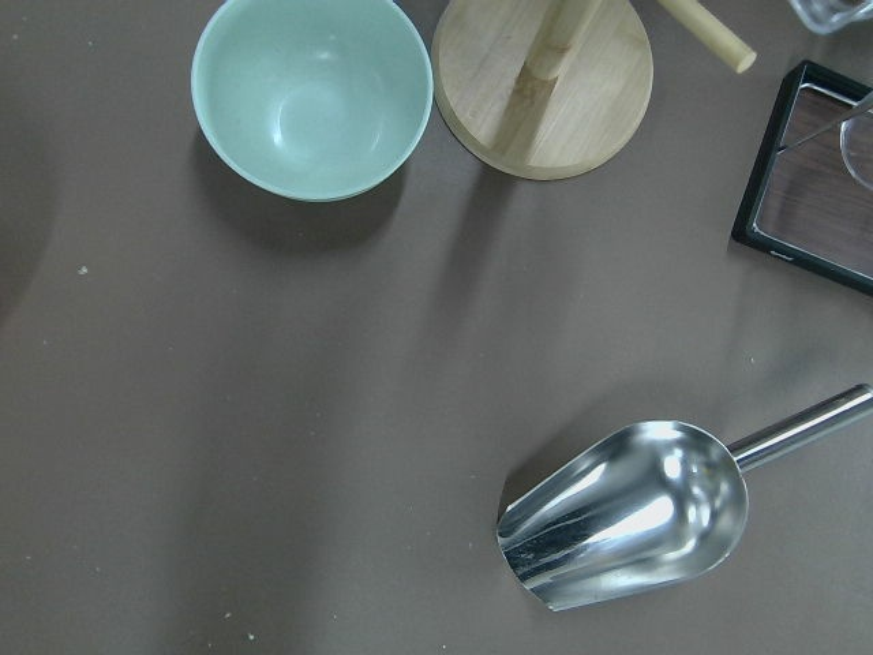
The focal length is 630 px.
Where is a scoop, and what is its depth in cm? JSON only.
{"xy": [626, 512], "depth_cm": 38.6}
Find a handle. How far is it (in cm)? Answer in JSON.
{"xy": [802, 425], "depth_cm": 37.1}
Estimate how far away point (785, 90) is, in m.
0.437
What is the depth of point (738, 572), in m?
0.412
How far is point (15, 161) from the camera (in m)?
0.392
